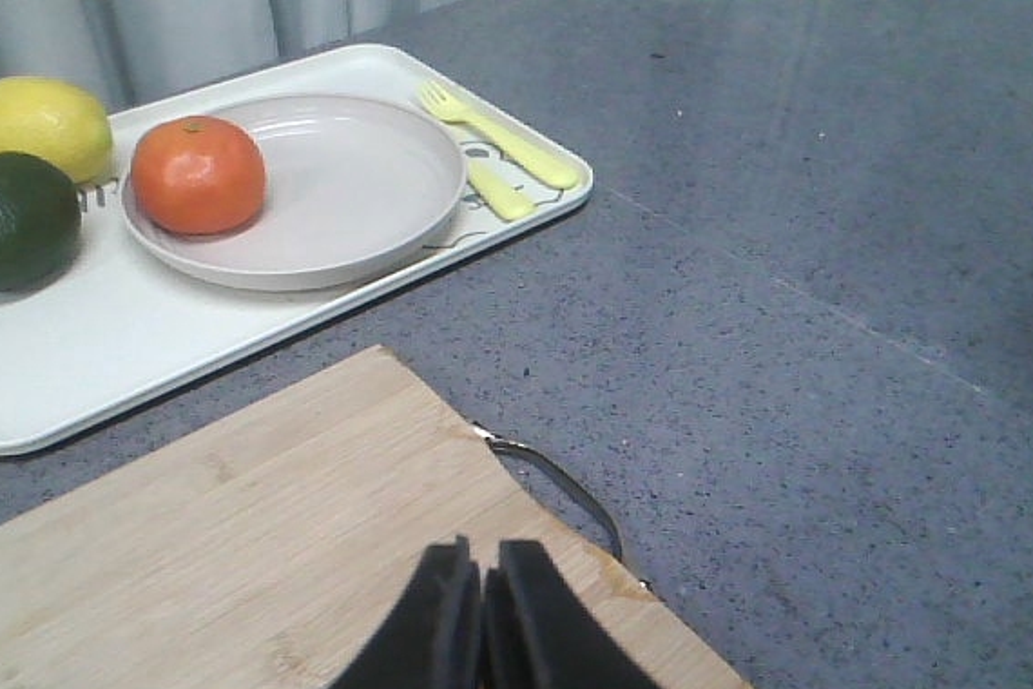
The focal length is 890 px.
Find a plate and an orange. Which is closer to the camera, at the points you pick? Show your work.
Plate: at (365, 174), depth ≈ 56.5 cm
Orange: at (196, 165), depth ≈ 47.4 cm
Compare the depths: 47.4 < 56.5
Closer: orange
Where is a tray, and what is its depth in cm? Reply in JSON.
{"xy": [19, 370], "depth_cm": 43.4}
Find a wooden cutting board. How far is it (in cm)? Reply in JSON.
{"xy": [115, 642], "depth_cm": 31.6}
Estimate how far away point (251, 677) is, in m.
0.31
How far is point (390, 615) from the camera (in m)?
0.10
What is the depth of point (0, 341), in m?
0.45
